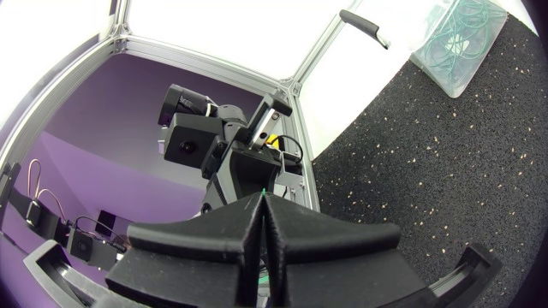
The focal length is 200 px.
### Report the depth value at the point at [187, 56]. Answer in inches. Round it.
Somewhere near 25 in.

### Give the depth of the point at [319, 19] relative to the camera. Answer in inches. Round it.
Maybe 22 in.

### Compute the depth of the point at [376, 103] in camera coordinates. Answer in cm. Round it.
Close to 35 cm.

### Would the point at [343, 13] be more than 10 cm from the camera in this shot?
Yes.

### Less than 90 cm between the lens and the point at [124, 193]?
No.

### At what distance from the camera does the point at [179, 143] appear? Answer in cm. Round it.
It's roughly 17 cm from the lens.

